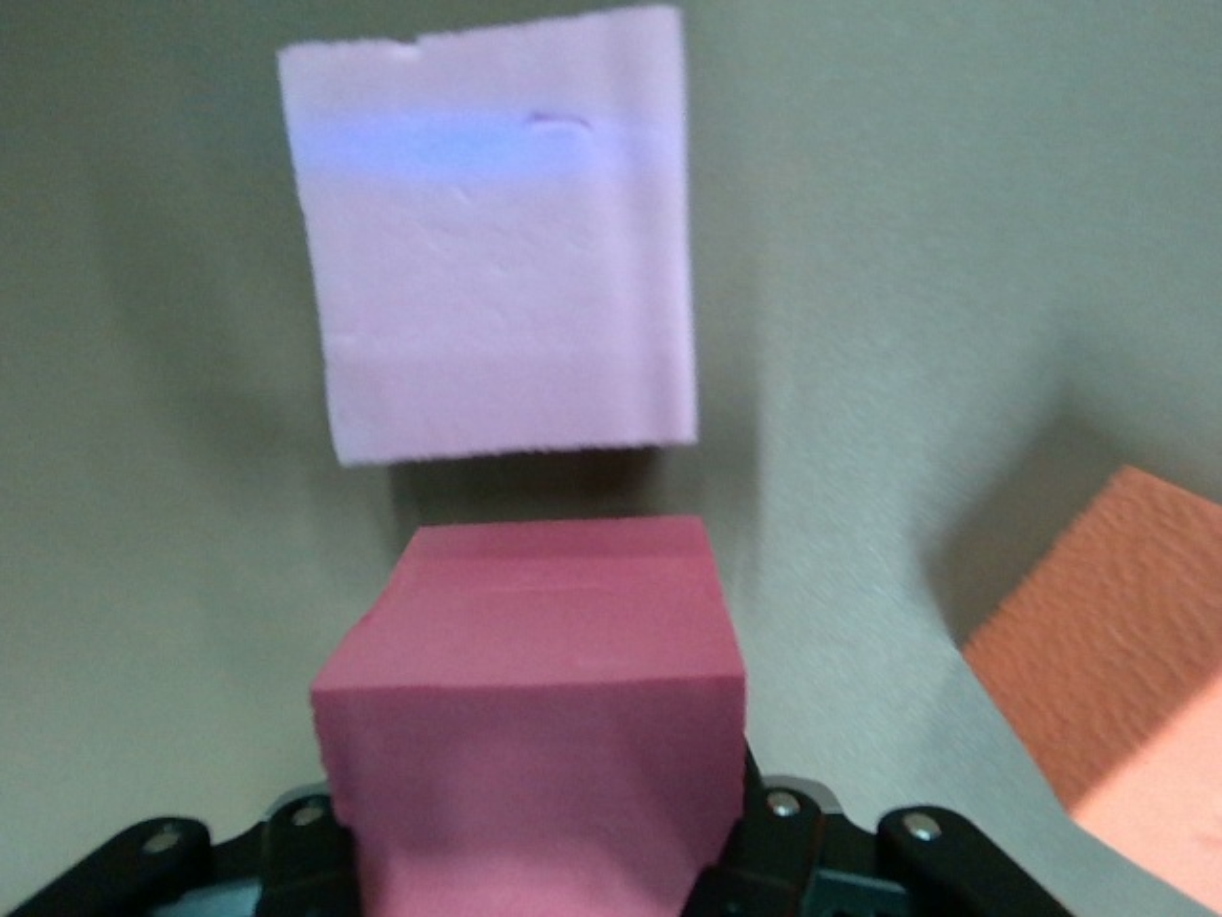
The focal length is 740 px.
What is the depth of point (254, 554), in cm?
19.5
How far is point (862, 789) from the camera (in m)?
0.195
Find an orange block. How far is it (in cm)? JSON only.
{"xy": [1096, 660], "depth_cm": 14.0}
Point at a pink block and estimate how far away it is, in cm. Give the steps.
Pixel: (527, 715)
Endpoints: (316, 717), (743, 717)
Size in the image = 743 − 316 = 427 px
Real size ≈ 5.7 cm
Distance from the camera = focal length × real size ÷ size in the image = 740 × 5.7 ÷ 427 = 9.9 cm
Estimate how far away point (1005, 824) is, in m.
0.193
